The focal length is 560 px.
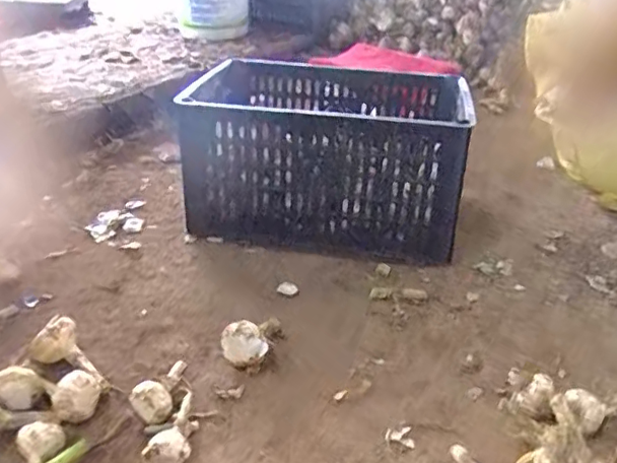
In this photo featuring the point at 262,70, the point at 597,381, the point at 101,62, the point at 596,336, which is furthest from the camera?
the point at 101,62

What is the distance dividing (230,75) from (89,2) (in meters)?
1.674

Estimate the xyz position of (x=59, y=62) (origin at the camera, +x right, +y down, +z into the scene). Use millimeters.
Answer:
(-775, -525, 1757)

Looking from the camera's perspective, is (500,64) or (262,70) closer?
(262,70)

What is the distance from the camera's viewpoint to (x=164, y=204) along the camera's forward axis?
3.601 feet

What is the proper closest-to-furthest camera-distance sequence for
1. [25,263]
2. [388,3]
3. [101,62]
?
[25,263] < [101,62] < [388,3]

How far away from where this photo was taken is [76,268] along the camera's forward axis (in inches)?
34.85

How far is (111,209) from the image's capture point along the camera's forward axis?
1050 mm

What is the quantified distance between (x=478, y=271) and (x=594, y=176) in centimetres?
51.1

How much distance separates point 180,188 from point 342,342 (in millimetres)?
568

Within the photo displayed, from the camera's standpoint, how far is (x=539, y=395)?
61.8cm

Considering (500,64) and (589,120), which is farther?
(500,64)

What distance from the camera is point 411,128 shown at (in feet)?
2.766

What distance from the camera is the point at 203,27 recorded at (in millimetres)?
1955

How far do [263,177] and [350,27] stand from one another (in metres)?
1.554

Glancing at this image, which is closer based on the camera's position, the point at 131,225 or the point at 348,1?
the point at 131,225

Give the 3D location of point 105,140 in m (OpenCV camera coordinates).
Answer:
(-0.493, -0.220, 1.368)

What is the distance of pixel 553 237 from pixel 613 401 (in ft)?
1.366

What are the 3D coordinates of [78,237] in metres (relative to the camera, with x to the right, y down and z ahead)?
(-0.400, 0.010, 0.982)

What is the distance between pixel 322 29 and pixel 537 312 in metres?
1.777

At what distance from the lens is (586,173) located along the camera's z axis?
4.056ft

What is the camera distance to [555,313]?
0.810 metres

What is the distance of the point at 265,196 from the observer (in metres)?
0.947
